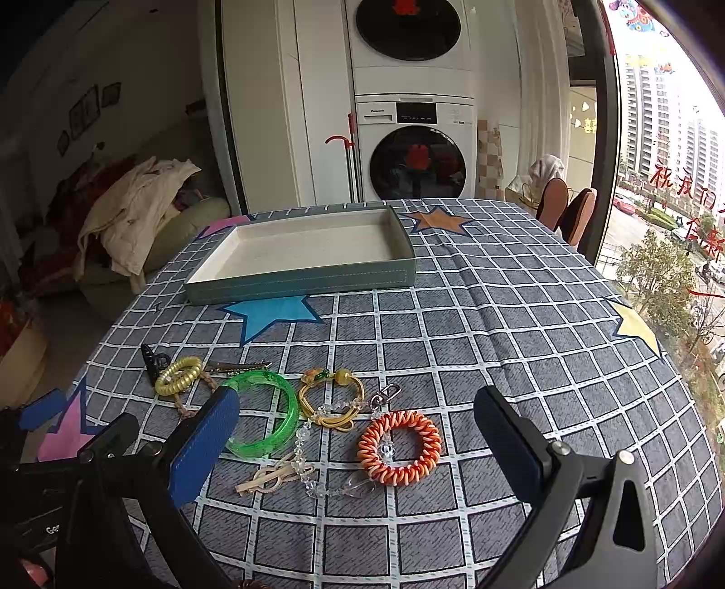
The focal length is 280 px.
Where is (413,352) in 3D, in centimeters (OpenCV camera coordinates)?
(5.1, 3.8, 23.8)

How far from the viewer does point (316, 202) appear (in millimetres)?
1462

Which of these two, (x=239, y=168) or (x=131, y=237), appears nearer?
(x=131, y=237)

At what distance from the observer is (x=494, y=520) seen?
0.116m

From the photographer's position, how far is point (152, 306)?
0.347m

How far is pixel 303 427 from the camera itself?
18.1cm

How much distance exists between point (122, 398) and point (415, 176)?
1425 millimetres

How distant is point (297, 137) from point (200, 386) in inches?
47.42

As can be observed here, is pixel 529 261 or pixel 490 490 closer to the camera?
pixel 490 490

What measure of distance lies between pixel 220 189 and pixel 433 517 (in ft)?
4.865

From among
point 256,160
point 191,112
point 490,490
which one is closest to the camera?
point 490,490

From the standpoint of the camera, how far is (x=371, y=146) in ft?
3.954

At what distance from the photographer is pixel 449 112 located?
1.048m

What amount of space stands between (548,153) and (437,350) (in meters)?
1.265

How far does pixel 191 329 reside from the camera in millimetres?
290

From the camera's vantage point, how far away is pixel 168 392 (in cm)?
19.9

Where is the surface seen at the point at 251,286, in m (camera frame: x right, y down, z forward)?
(-0.121, -0.027, 0.310)

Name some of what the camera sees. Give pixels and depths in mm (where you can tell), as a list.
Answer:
- orange coil ring (400,447)
- yellow beaded bracelet (333,399)
- clear bead chain (300,446)
- green bangle (268,415)
- empty teal tray (302,283): 312 mm
